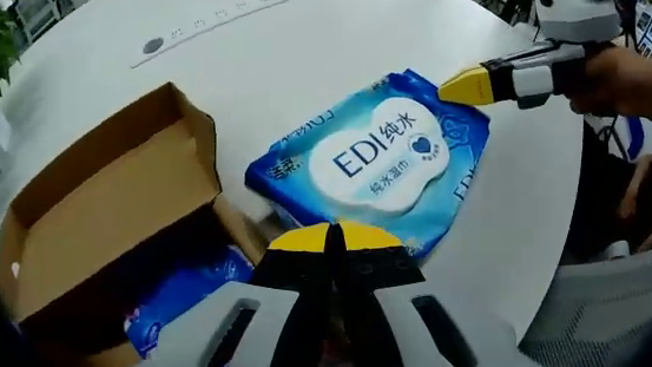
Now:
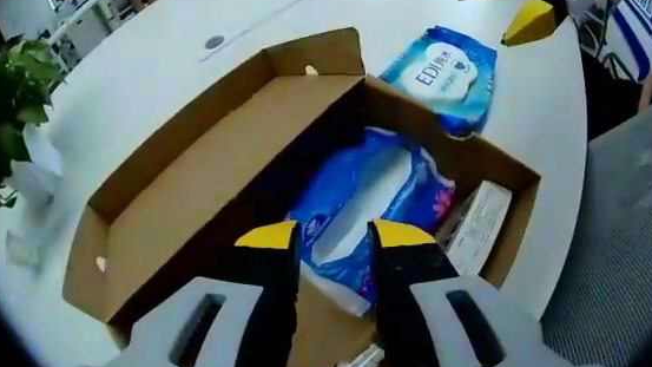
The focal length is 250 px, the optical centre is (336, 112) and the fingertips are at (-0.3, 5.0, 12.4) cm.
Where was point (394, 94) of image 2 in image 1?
[237, 236]
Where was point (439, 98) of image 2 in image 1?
[359, 205]
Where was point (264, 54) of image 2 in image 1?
[169, 90]
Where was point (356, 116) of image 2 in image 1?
[214, 232]
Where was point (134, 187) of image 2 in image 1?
[50, 198]
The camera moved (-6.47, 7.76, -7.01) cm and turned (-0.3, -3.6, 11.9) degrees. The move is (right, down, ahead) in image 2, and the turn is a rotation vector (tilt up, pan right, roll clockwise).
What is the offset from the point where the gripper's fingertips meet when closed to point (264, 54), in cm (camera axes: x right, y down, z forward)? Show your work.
Same point in image 1: (169, 90)
Lens distortion: too large to triangulate
Estimated depth ≈ 28.9 cm
Right of the camera ≈ -8.7 cm
Down from the camera ≈ -7.0 cm
From the fingertips = (right, down, depth) − fingertips = (-8.7, -7.0, 28.9) − (-0.3, 5.0, 12.4) = (-8.4, -12.0, 16.5) cm
Would closing now pinch that exact spot? no
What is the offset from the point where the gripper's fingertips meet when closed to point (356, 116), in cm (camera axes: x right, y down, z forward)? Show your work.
Same point in image 1: (214, 232)
Lens distortion: too large to triangulate
Estimated depth ≈ 19.4 cm
Right of the camera = (x − centre x) × depth ÷ focal length = (356 − 336) × 19.4 ÷ 250 = 1.6 cm
Down from the camera = (y − centre y) × depth ÷ focal length = (116 − 112) × 19.4 ÷ 250 = 0.3 cm
From the fingertips = (right, down, depth) − fingertips = (1.6, 0.3, 19.4) − (-0.3, 5.0, 12.4) = (1.9, -4.7, 7.0) cm
Would closing now pinch that exact spot? no
